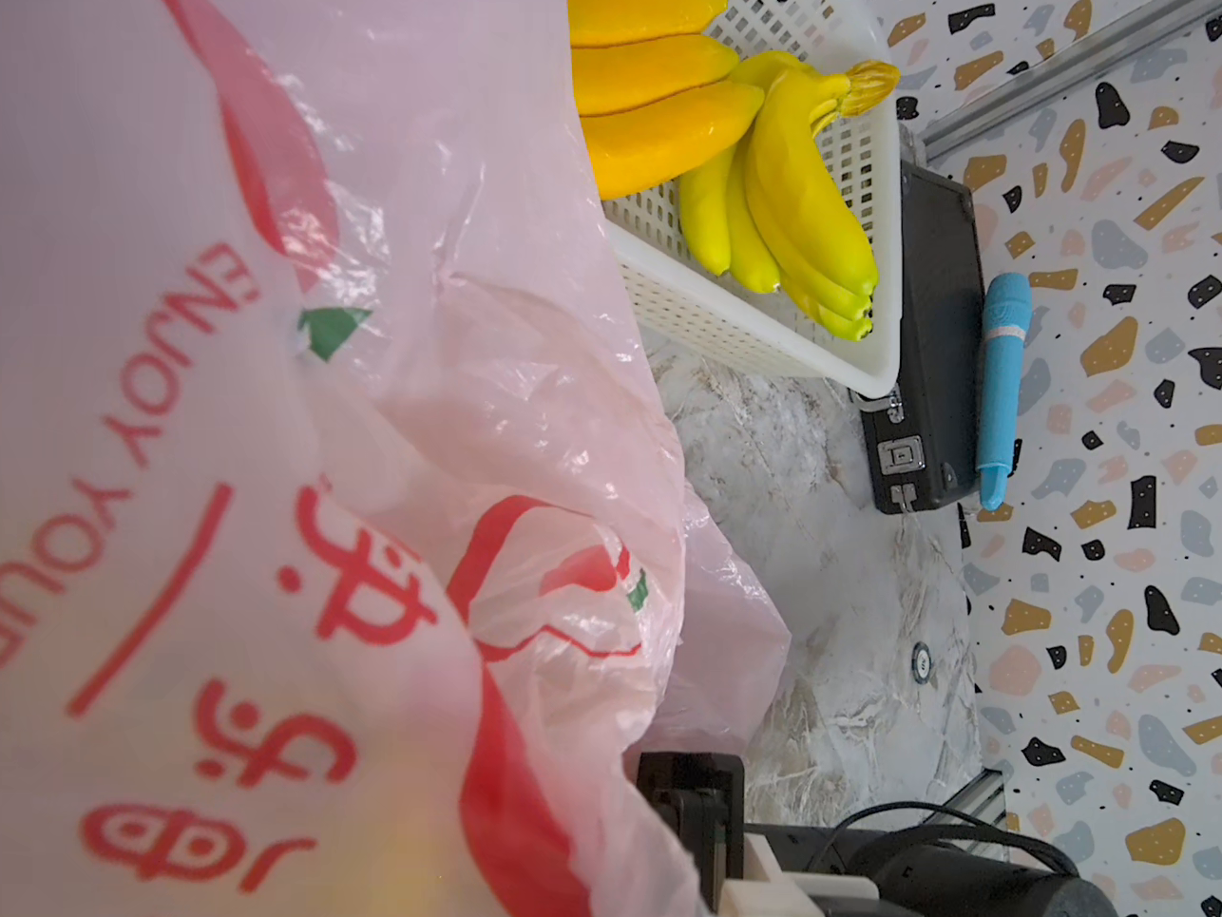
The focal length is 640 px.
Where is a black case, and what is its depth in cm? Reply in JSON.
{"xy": [921, 429], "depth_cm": 56.8}
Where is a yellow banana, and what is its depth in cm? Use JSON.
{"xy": [667, 137], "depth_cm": 36.7}
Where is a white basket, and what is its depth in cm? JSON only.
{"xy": [794, 2], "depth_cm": 43.0}
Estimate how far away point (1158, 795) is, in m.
0.688
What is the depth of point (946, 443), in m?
0.590
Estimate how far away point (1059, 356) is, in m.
0.725
